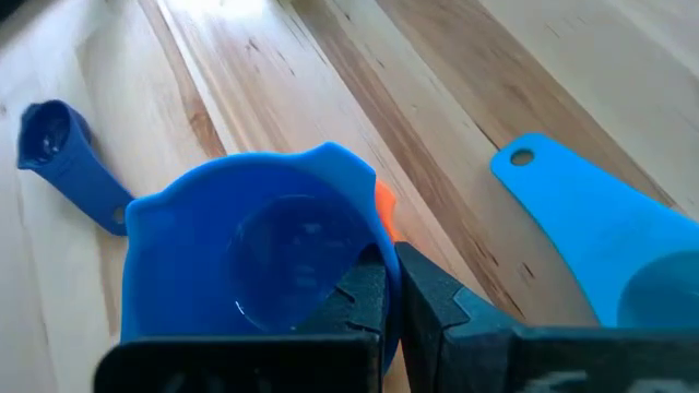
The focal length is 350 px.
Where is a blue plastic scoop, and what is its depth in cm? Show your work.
Location: (625, 240)
Edge pixels: (566, 262), (652, 199)
Size in pixels = √((652 − 566)² + (262 − 199)²) = 107 px
Real size ≈ 3.9 cm
Distance = focal length × real size / size in pixels = 350 × 3.9 / 107 = 12.8 cm
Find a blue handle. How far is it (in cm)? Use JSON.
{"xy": [57, 153], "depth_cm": 25.3}
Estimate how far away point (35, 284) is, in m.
0.26
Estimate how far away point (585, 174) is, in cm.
14.6
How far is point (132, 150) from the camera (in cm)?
25.7
